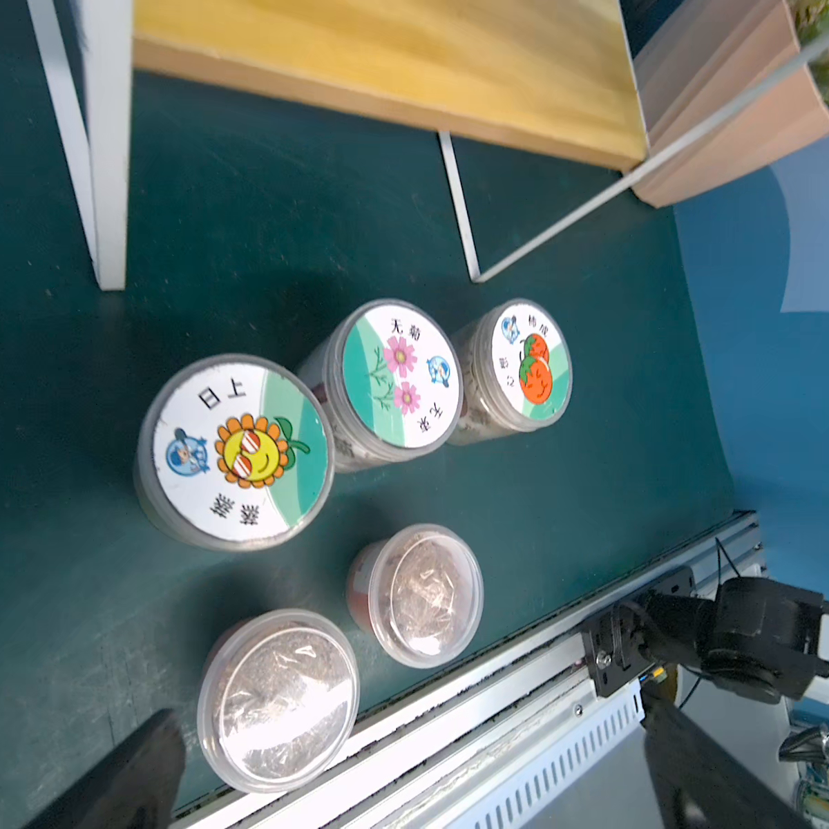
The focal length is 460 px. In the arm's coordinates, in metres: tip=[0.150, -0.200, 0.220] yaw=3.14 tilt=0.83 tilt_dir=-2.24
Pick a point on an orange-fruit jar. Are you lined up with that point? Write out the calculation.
Orange-fruit jar: at (526, 371)
Spot straight below the gripper: (213, 589)
Gap right in the picture: about 0.173 m
Gap up in the picture: about 0.127 m
Picture right, in the arm's axes = (cos(yaw), sin(yaw)) = (cos(3.14), sin(3.14)) = (-1.000, 0.002)
Picture up, in the arm's axes = (-sin(yaw), cos(yaw)) = (-0.002, -1.000)
Move = gap right * picture right + gap up * picture up = 0.173 * (-1.000, 0.002) + 0.127 * (-0.002, -1.000) = (-0.173, -0.127) m
Target = tip + move = (0.150, -0.200) + (-0.173, -0.127) = (-0.023, -0.327) m
Distance to move = sqrt((-0.173)^2 + (-0.127)^2) = 0.215 m
Lined up (within 0.02 m)? 0.215 >= 0.02, so no
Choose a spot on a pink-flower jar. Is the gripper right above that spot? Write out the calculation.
Pink-flower jar: at (398, 381)
Spot straight below the gripper: (213, 589)
Gap right in the picture: about 0.073 m
Gap up in the picture: about 0.106 m
Picture right, in the arm's axes = (cos(yaw), sin(yaw)) = (cos(3.14), sin(3.14)) = (-1.000, 0.002)
Picture up, in the arm's axes = (-sin(yaw), cos(yaw)) = (-0.002, -1.000)
Move = gap right * picture right + gap up * picture up = 0.073 * (-1.000, 0.002) + 0.106 * (-0.002, -1.000) = (-0.073, -0.106) m
Target = tip + move = (0.150, -0.200) + (-0.073, -0.106) = (0.077, -0.306) m
Distance to move = sqrt((-0.073)^2 + (-0.106)^2) = 0.129 m
Lined up (within 0.02 m)? 0.129 >= 0.02, so no
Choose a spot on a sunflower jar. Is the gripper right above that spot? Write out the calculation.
Sunflower jar: at (235, 454)
Spot straight below the gripper: (213, 589)
Gap right in the picture: about -0.010 m (measured in the arm's xy plane; from this camera angle, the point appears right of the landing spot)
Gap up in the picture: about 0.063 m
Picture right, in the arm's axes = (cos(yaw), sin(yaw)) = (cos(3.14), sin(3.14)) = (-1.000, 0.002)
Picture up, in the arm's axes = (-sin(yaw), cos(yaw)) = (-0.002, -1.000)
Move = gap right * picture right + gap up * picture up = -0.010 * (-1.000, 0.002) + 0.063 * (-0.002, -1.000) = (0.010, -0.063) m
Target = tip + move = (0.150, -0.200) + (0.010, -0.063) = (0.160, -0.263) m
Distance to move = sqrt(0.010^2 + (-0.063)^2) = 0.064 m
Lined up (within 0.02 m)? 0.064 >= 0.02, so no
